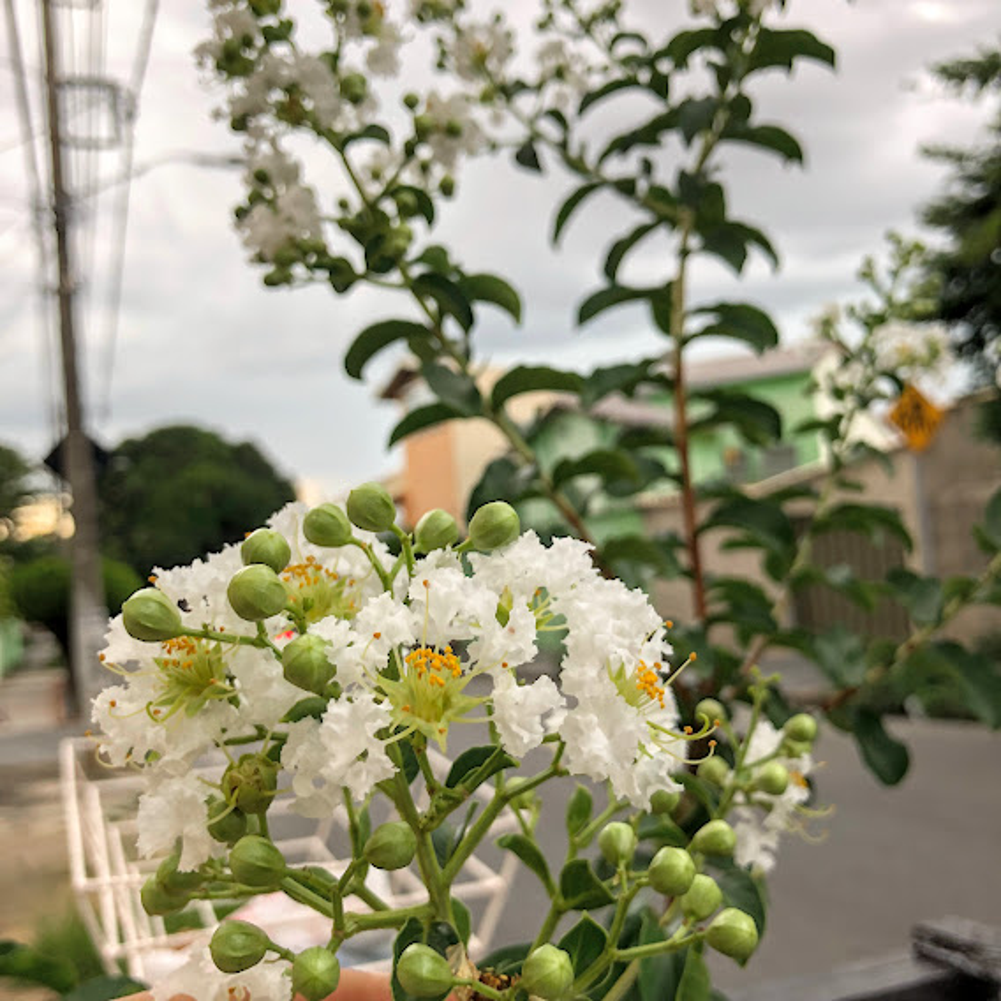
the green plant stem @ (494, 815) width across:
3 mm
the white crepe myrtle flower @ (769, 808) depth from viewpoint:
423 mm
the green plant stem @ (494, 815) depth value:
321 mm
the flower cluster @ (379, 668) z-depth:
311 mm
